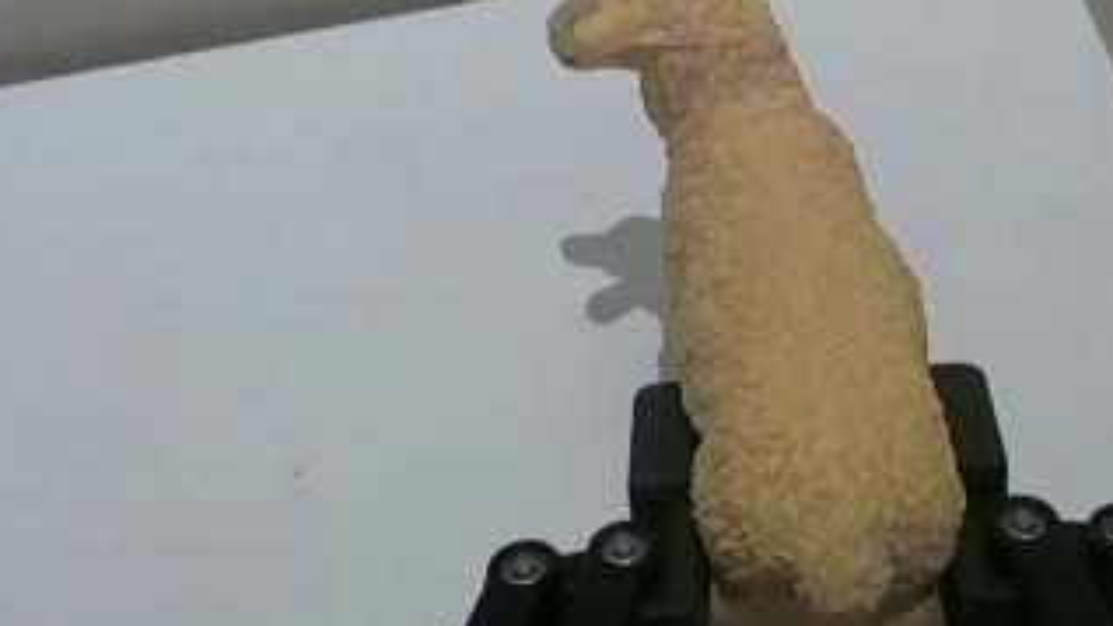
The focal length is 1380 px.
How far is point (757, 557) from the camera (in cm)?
15.1
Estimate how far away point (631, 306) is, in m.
0.207
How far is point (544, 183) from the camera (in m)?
0.224
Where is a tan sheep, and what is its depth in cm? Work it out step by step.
Position in the image: (799, 337)
Endpoints: (675, 342), (909, 271)
Size in the image = sqrt((909 - 675)^2 + (342 - 271)^2) = 245 px
True size: about 2.9 cm
Depth = focal length * true size / size in the image = 1380 * 2.9 / 245 = 16.3 cm
